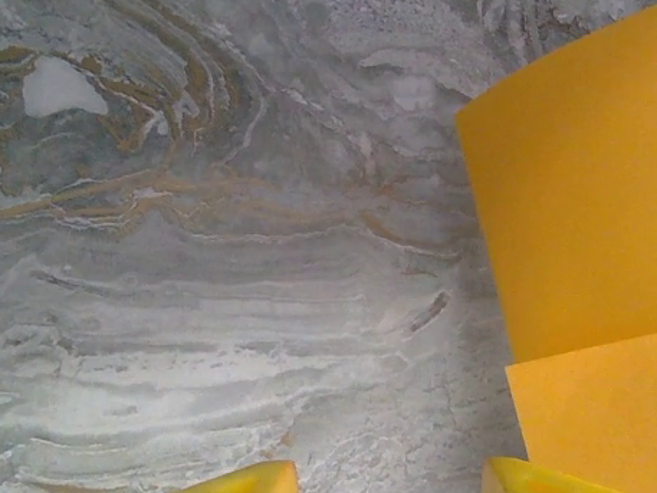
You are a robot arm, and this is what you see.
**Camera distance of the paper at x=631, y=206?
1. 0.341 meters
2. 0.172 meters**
2.

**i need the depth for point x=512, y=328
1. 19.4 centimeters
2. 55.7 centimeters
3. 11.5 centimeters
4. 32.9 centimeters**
1.

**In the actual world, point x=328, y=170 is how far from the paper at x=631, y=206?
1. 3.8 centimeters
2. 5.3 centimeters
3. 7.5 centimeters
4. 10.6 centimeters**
4.

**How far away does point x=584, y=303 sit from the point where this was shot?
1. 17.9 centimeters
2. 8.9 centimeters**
1.

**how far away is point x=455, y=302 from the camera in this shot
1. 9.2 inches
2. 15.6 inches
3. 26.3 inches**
1.

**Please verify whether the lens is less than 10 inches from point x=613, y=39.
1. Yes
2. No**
1.

